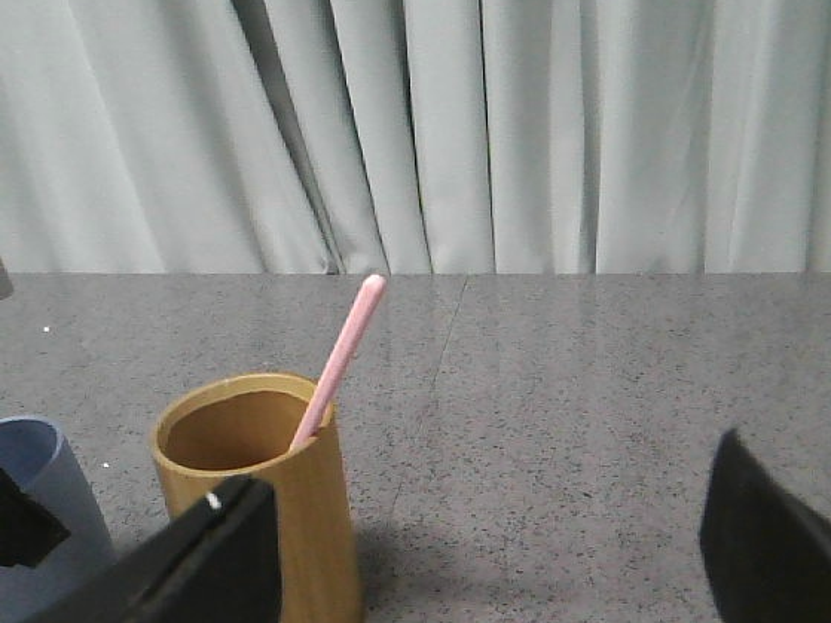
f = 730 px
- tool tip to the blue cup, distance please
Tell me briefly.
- 31.6 centimetres, roughly.
